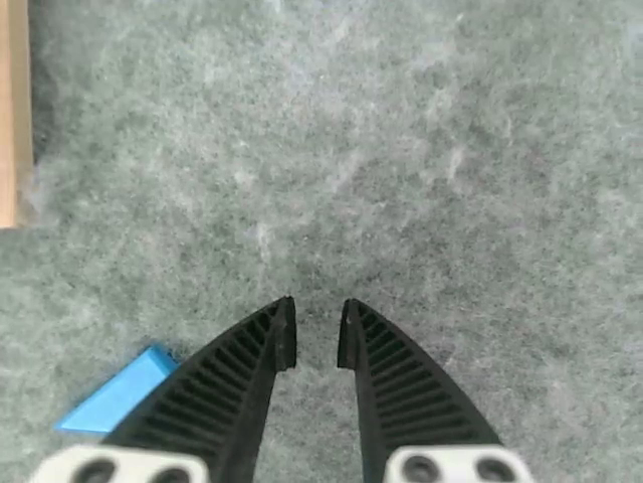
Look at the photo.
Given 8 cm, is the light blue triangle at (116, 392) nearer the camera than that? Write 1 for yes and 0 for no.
0
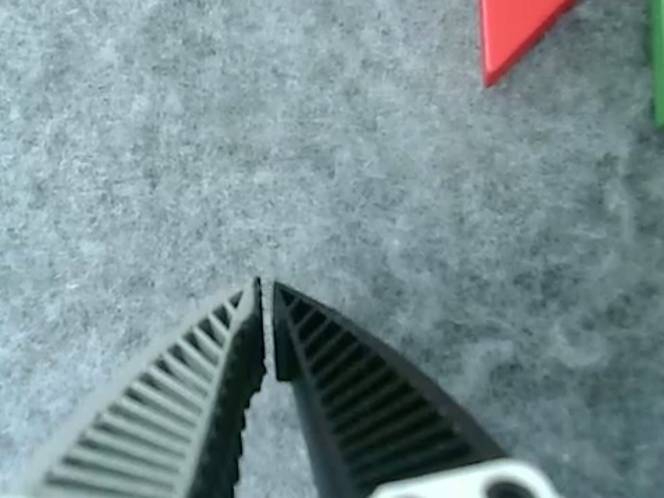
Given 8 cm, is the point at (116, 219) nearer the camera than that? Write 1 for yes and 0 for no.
0
